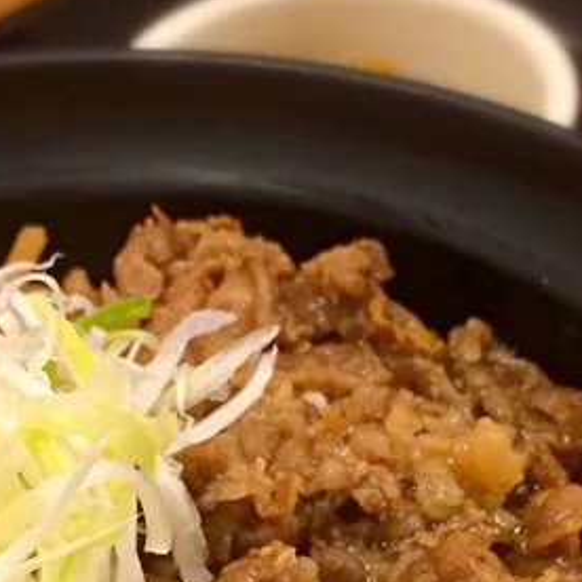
Q1. Estimate how far from the lens the small white bowl at column 389, row 34 is. Roughly is fine.
A1. Approx. 53 cm.

